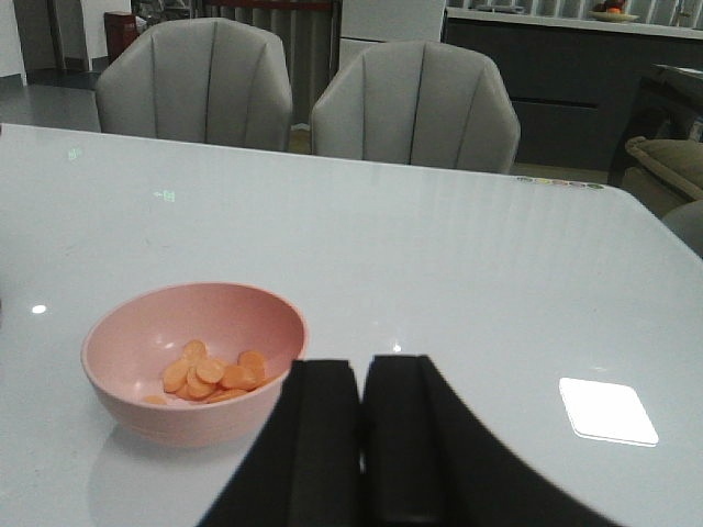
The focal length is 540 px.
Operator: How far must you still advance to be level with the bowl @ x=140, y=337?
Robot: roughly 8.7 inches
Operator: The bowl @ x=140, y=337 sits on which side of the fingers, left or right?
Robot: left
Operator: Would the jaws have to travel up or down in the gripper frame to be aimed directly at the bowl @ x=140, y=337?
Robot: down
